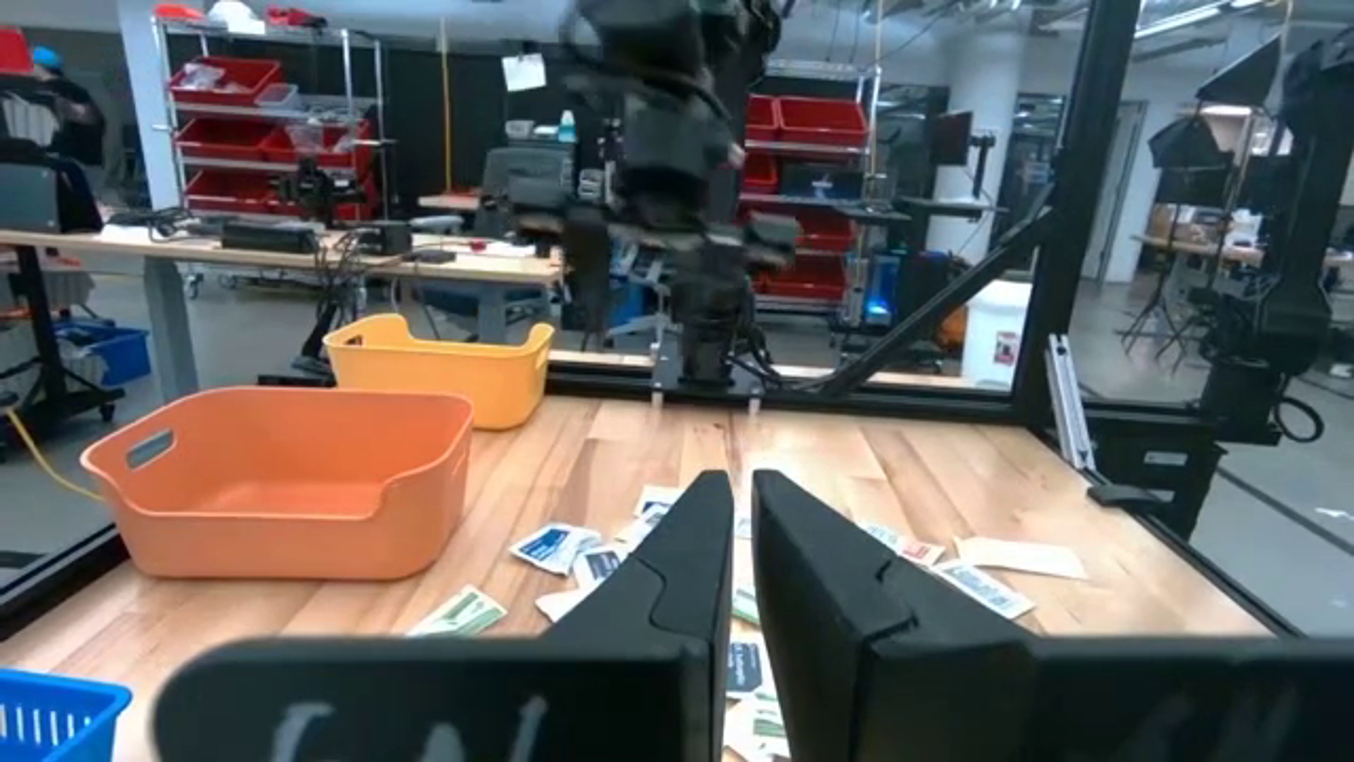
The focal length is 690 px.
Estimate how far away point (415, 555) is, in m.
0.419
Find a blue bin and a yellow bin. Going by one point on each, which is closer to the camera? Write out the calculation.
Blue bin: pixel (58, 710), depth ≈ 25.4 cm
Yellow bin: pixel (383, 360), depth ≈ 62.6 cm
Comparison: 25.4 < 62.6
Answer: blue bin
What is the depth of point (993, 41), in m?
4.113
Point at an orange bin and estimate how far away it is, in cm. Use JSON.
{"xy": [269, 483], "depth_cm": 50.9}
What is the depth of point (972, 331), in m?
3.530
